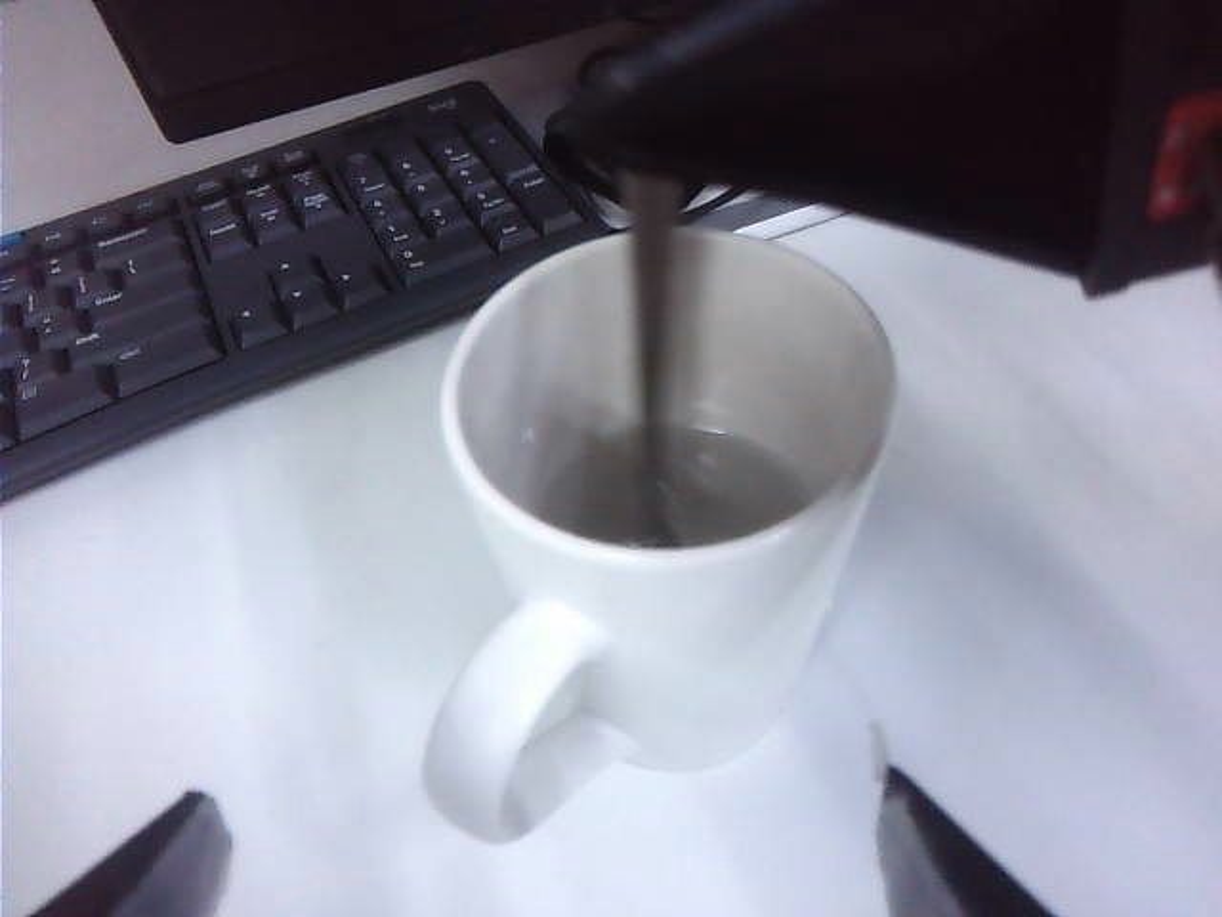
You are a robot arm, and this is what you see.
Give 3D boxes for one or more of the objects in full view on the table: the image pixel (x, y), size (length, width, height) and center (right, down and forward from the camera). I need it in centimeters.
white mug: [678, 658]; [10.9, 7.9, 12.3]; [0.2, 2.9, 20.3] cm

